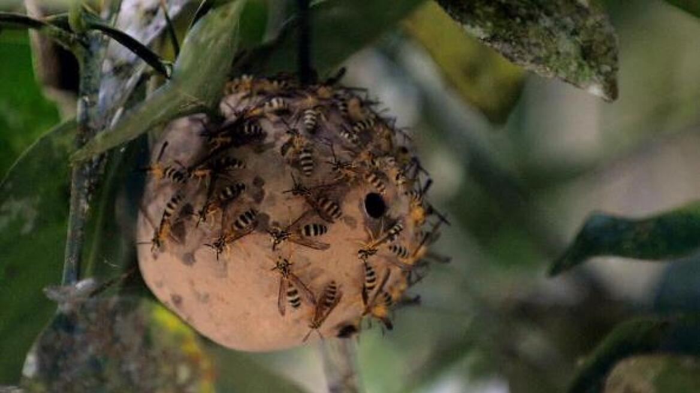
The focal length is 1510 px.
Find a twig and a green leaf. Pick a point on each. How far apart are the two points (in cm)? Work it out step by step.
Twig: at (88, 167), depth ≈ 31.5 cm
Green leaf: at (118, 350), depth ≈ 33.5 cm
Difference across the image ≈ 4.0 cm
Depth difference = 33.5 − 31.5 = 2.0 cm
Straight-line distance = √(difference across the image² + depth difference²) = √(4.0² + 2.0²) = 4.5 cm
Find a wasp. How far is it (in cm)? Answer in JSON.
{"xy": [236, 132], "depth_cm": 31.4}
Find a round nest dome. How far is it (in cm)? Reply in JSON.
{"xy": [283, 216], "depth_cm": 30.6}
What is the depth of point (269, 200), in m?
0.307
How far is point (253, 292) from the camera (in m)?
0.310
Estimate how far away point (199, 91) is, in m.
0.289
